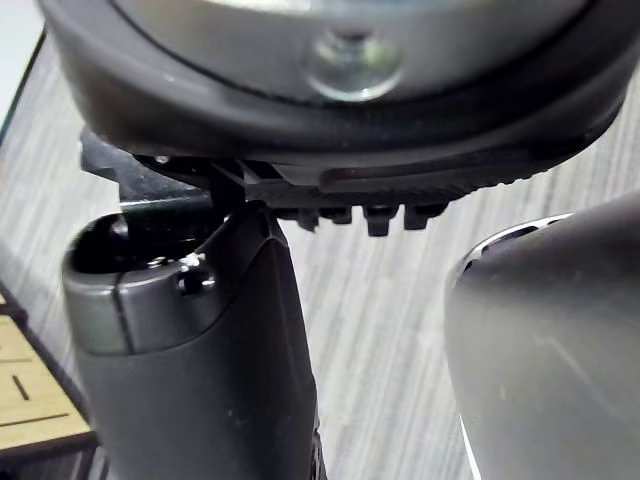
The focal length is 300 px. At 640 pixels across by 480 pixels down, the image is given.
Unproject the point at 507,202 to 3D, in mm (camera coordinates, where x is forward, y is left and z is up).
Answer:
(583, -352, 84)

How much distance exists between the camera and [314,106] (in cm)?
4.9

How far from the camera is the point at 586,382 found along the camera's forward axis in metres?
0.139

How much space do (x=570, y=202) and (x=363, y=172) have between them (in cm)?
64.5

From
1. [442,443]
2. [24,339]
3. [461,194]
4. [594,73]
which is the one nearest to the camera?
[594,73]

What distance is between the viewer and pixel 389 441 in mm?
626

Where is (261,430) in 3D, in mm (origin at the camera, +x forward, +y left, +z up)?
(59, 13, -36)

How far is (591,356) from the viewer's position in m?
0.141

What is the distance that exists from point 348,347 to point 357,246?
231 mm

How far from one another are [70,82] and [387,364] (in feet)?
2.227

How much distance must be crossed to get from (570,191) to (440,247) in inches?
9.55

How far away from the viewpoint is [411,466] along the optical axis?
1.979ft

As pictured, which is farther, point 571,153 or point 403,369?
point 403,369

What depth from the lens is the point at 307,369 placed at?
0.268ft

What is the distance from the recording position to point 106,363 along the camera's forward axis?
48 mm

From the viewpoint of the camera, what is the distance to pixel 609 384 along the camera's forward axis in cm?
12.9

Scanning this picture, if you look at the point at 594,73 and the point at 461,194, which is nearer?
the point at 594,73

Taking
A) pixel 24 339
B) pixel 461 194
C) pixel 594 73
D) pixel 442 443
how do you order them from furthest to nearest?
pixel 24 339, pixel 442 443, pixel 461 194, pixel 594 73

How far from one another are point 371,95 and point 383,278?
2.077 feet

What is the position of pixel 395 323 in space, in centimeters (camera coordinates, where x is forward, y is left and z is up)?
(64.3, -14.8, -16.7)

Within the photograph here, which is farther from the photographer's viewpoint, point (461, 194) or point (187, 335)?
point (461, 194)

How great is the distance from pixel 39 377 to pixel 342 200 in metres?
1.377

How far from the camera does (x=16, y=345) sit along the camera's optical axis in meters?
1.043
